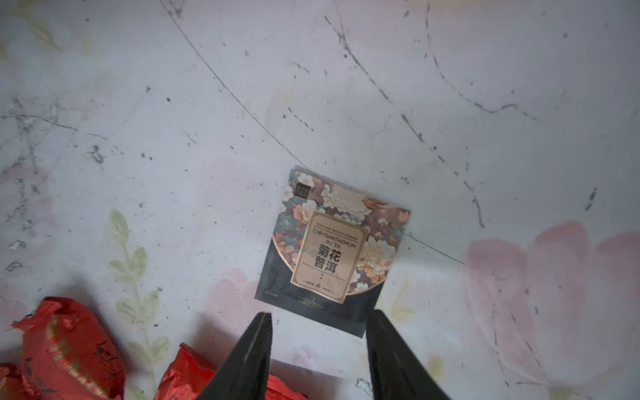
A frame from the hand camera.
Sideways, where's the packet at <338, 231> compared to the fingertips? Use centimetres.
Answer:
right 1.3 centimetres
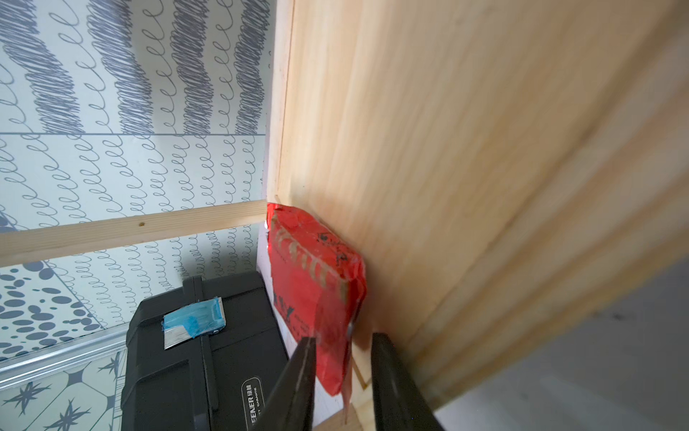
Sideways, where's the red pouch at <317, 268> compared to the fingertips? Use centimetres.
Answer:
left 1.0 centimetres
